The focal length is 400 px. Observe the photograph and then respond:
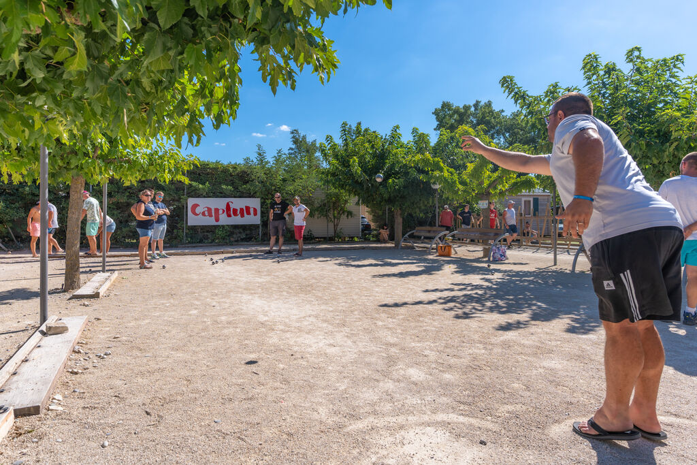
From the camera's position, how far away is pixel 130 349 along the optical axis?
3.71 metres

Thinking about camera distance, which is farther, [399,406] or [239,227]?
[239,227]

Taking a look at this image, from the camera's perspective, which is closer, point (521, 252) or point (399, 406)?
point (399, 406)

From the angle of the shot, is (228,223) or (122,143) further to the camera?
(228,223)

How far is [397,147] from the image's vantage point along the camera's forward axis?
1698cm

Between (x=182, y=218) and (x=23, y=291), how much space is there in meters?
10.0

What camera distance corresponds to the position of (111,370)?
3.19m

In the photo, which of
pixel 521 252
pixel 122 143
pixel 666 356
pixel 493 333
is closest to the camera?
pixel 666 356

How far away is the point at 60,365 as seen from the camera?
9.86 ft

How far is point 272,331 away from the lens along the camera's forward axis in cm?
433

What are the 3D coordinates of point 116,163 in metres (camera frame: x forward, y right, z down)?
(6.52, -3.75, -1.11)

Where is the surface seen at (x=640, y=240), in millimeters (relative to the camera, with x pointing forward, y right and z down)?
(2070, 1497, 42)

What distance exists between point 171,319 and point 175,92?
324 centimetres

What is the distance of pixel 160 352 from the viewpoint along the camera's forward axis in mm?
3648

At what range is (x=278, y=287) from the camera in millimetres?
7141

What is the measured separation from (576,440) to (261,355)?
244 centimetres

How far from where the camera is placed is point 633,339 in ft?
7.07

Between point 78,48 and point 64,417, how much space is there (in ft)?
6.98

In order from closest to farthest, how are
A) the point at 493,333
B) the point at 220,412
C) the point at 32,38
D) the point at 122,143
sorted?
1. the point at 32,38
2. the point at 220,412
3. the point at 493,333
4. the point at 122,143

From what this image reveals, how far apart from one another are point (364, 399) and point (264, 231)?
51.7ft

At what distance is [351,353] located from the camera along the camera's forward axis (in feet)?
11.9

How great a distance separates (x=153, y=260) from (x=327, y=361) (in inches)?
370

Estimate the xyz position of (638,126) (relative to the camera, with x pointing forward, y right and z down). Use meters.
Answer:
(7.66, 5.50, -2.01)
